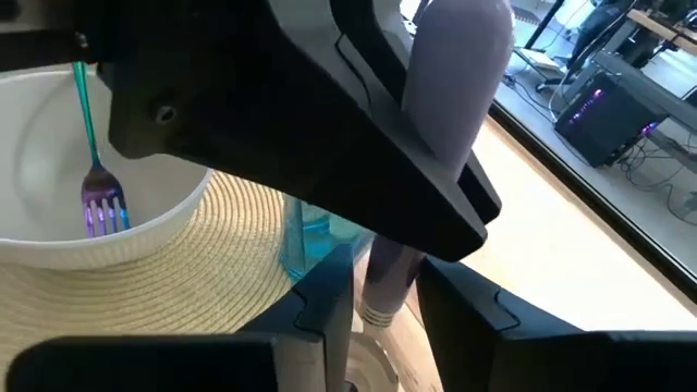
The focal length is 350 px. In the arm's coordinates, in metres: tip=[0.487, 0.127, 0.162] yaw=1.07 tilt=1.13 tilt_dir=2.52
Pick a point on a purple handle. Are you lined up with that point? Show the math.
Purple handle: pixel (387, 278)
Where the gripper would land, going straight down: (389, 256)
Gap right in the image ≈ -0.004 m
Gap up in the image ≈ -0.012 m
Image right, in the arm's axes = (cos(yaw), sin(yaw)) = (cos(1.07), sin(1.07)) = (0.480, 0.877)
Image up, in the arm's axes = (-sin(yaw), cos(yaw)) = (-0.877, 0.480)
Move = gap right × image right + gap up × image up = -0.004 × (0.480, 0.877) + (-0.012) × (-0.877, 0.480) = (0.009, -0.009) m
New position = tip + move = (0.487, 0.127) + (0.009, -0.009) = (0.496, 0.118) m
Distance to move = √(0.009² + (-0.009)²) = 0.013 m
Lined up (within 0.02 m)? 0.013 < 0.02, so yes
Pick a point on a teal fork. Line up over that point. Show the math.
Teal fork: pixel (96, 163)
Where the gripper would land, going straight down: (389, 256)
Gap right in the image ≈ -0.171 m
Gap up in the image ≈ 0.124 m
Image right, in the arm's axes = (cos(yaw), sin(yaw)) = (cos(1.07), sin(1.07)) = (0.480, 0.877)
Image up, in the arm's axes = (-sin(yaw), cos(yaw)) = (-0.877, 0.480)
Move = gap right × image right + gap up × image up = -0.171 × (0.480, 0.877) + 0.124 × (-0.877, 0.480) = (-0.191, -0.090) m
New position = tip + move = (0.487, 0.127) + (-0.191, -0.090) = (0.296, 0.037) m
Distance to move = √((-0.191)² + (-0.090)²) = 0.211 m
Lined up before moving (within 0.02 m)? 0.211 ≥ 0.02, so no
